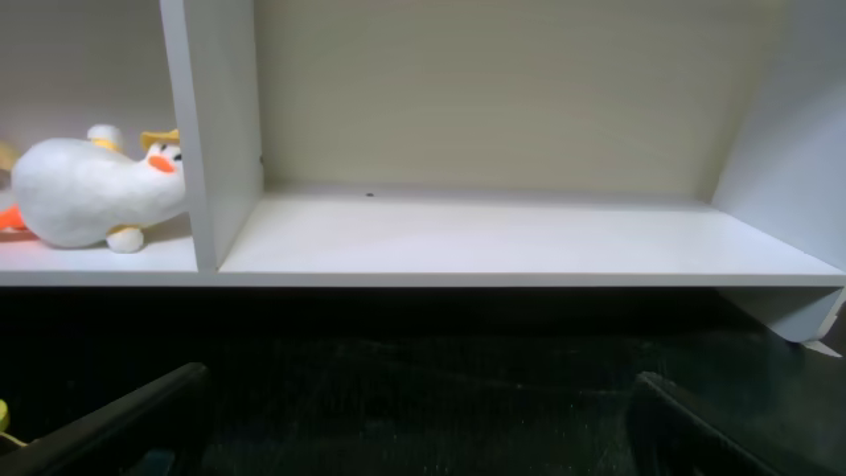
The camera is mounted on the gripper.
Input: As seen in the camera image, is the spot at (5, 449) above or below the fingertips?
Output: below
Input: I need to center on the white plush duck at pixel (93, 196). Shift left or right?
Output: left
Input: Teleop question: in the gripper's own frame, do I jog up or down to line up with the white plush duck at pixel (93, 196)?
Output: down
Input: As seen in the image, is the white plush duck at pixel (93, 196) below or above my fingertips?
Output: above
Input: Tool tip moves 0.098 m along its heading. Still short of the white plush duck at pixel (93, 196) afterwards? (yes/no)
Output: yes
